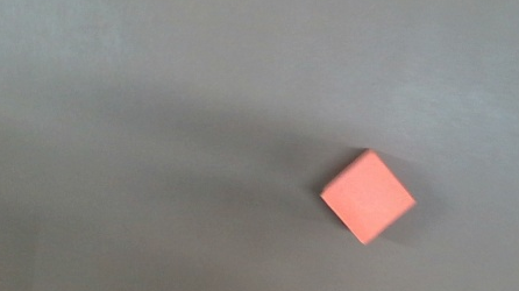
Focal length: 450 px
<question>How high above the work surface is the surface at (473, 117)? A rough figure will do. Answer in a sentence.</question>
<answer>It's 0 cm up.</answer>
